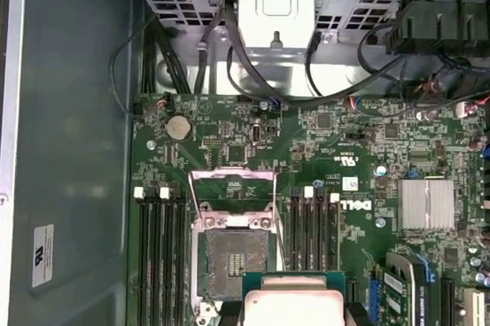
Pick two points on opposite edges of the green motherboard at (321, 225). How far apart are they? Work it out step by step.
Physical span ~ 29.9 cm
Opposite edges: (129, 220), (481, 230)
Span in pixels = sqrt((481 - 129)**2 + (230 - 220)**2) = 352 px
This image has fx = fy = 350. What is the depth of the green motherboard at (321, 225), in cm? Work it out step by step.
Distance = focal length * physical span / span in pixels = 350 * 29.9 / 352 = 29.7 cm
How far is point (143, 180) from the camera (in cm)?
29.4
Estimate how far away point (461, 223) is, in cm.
30.0
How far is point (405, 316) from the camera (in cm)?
23.0
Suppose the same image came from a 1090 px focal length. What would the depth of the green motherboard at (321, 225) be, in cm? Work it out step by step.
Distance = focal length * physical span / span in pixels = 1090 * 29.9 / 352 = 92.6 cm
